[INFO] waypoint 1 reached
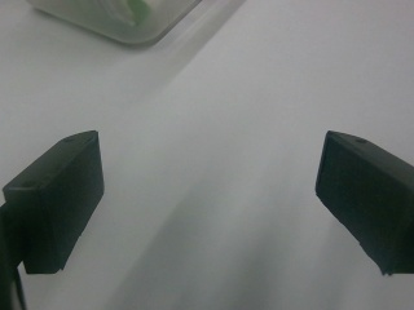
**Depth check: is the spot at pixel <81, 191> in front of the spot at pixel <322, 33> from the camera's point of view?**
Yes

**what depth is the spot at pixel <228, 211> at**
About 0.132 meters

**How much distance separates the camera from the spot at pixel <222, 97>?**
About 0.172 meters

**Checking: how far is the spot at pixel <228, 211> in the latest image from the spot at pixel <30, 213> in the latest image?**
About 0.086 meters

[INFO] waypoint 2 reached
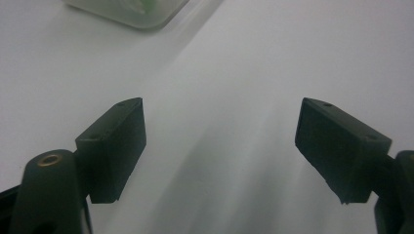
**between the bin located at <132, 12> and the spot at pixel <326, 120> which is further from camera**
The bin located at <132, 12>

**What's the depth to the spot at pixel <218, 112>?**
About 0.141 meters

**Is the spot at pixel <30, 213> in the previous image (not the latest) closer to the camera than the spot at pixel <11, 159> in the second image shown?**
Yes

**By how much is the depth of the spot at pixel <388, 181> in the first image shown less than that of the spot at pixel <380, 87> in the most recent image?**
0.069 meters

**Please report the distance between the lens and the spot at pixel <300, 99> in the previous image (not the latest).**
About 0.172 meters

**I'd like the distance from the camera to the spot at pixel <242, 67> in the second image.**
About 0.160 meters

